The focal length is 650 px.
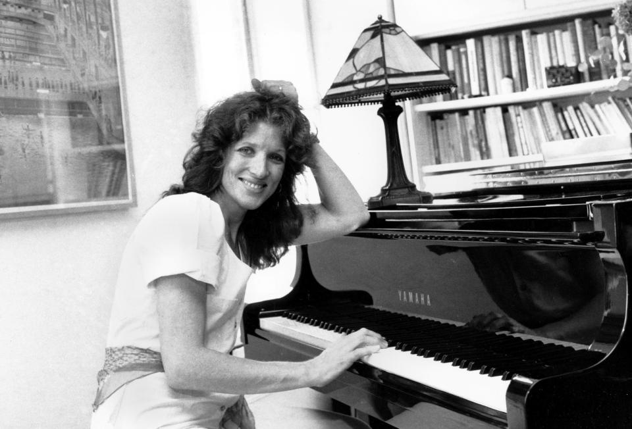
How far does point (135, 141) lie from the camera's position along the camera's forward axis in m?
2.62

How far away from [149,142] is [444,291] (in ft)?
5.34

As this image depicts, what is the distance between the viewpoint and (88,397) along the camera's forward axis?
237 cm

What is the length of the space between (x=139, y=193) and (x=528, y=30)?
2035 millimetres

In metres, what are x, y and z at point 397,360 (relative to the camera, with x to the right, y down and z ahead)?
(0.16, 0.29, 1.28)

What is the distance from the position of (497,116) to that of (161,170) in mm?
1705

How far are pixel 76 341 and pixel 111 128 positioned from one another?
2.63 feet

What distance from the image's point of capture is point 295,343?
1679 millimetres

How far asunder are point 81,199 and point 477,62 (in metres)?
2.05

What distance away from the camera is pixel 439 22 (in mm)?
3303

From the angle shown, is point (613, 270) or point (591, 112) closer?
point (613, 270)

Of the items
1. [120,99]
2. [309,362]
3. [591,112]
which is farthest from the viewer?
[591,112]

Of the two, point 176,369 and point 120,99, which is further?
point 120,99

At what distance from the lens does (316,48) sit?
3.91 meters

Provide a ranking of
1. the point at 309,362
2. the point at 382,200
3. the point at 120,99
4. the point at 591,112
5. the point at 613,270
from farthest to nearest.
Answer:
1. the point at 591,112
2. the point at 120,99
3. the point at 382,200
4. the point at 309,362
5. the point at 613,270

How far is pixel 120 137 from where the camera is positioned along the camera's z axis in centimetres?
251

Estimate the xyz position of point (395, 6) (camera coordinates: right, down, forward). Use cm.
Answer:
(42, -109, 340)

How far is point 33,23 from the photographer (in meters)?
2.19

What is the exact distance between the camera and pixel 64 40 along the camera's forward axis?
2.30m

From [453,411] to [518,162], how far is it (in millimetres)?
2366

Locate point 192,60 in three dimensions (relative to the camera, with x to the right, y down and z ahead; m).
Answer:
(-0.56, -0.70, 2.93)

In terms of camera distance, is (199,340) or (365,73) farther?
(365,73)

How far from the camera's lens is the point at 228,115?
1415 mm
